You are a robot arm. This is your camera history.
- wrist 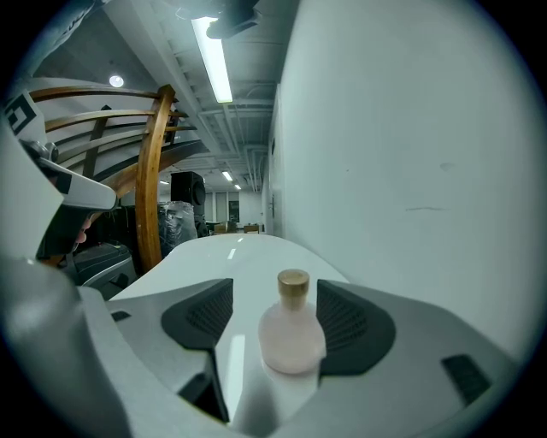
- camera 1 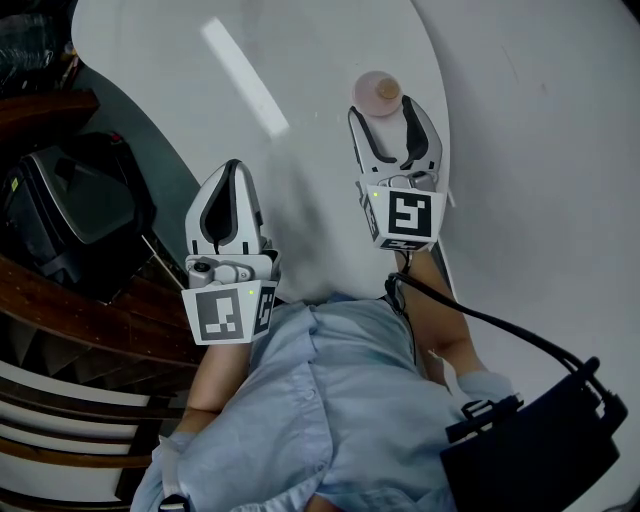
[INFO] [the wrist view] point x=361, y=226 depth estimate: 24.5 centimeters
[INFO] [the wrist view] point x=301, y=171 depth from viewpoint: 58.0 centimeters
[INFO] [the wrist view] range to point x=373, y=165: 20.0 centimeters
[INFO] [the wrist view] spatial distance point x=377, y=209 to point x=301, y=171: 43.8 centimeters
